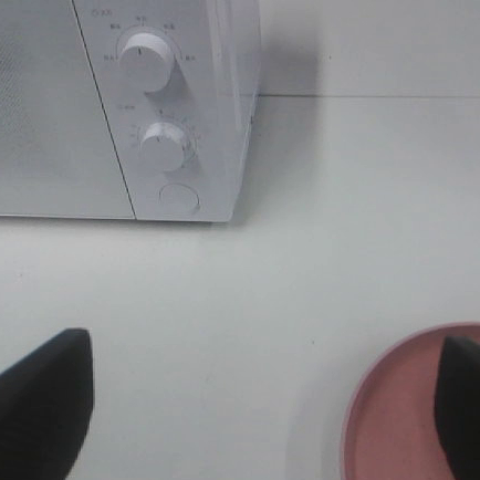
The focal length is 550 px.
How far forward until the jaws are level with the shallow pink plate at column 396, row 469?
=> 18.2 cm
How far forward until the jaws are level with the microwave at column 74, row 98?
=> 34.1 cm
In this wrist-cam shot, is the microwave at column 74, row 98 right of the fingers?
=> No
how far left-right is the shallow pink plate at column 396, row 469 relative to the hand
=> 8.6 cm right
